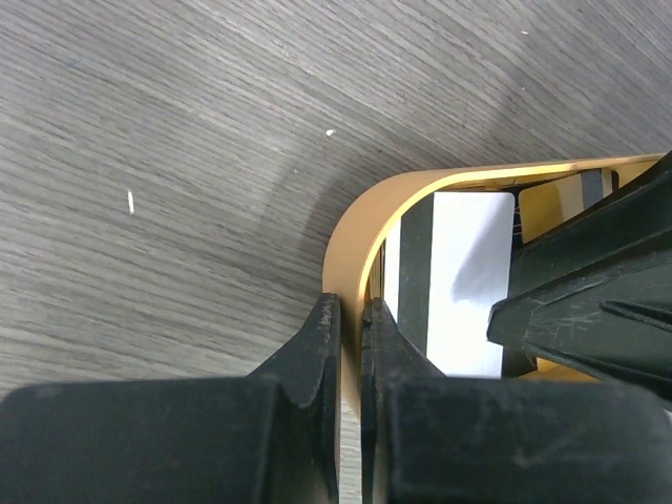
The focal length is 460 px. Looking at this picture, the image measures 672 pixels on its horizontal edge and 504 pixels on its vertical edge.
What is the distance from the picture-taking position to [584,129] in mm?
202

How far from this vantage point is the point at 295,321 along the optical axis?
170 millimetres

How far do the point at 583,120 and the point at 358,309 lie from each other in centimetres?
14.9

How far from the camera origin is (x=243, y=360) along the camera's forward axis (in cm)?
16.6

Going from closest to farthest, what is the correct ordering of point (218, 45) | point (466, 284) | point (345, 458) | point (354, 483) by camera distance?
1. point (345, 458)
2. point (218, 45)
3. point (466, 284)
4. point (354, 483)

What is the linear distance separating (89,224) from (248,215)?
1.89 inches

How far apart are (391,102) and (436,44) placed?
29mm

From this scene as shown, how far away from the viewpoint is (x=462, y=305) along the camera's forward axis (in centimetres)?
16.7

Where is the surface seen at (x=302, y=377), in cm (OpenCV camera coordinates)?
(-0.6, 2.3, 8.2)

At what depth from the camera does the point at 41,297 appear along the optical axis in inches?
5.52

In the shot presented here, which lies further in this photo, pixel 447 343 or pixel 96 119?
pixel 447 343

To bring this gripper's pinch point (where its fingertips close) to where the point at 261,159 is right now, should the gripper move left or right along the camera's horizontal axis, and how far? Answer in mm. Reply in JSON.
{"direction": "left", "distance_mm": 30}

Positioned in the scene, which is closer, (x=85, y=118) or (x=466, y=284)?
(x=85, y=118)

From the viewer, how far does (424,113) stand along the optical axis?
173 millimetres

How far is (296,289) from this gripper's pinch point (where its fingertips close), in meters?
0.027

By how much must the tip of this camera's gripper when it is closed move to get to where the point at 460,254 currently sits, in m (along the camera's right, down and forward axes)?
(0.040, -0.018, 0.013)

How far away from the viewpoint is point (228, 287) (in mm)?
159

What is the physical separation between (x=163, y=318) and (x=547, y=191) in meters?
0.149

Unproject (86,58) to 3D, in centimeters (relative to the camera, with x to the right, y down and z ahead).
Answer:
(-7.1, -5.6, 13.3)

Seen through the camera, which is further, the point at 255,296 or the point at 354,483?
the point at 354,483

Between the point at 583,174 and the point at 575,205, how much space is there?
12 millimetres

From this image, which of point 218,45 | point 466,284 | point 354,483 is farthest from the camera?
point 354,483

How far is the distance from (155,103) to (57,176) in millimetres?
36

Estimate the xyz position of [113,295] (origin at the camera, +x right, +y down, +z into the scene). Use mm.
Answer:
(-70, 14, 147)

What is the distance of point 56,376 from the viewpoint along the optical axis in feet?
0.477

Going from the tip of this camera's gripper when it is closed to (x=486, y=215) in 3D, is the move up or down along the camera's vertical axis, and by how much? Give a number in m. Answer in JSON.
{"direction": "up", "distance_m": 0.032}

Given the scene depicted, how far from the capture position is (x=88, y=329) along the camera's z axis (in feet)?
0.480
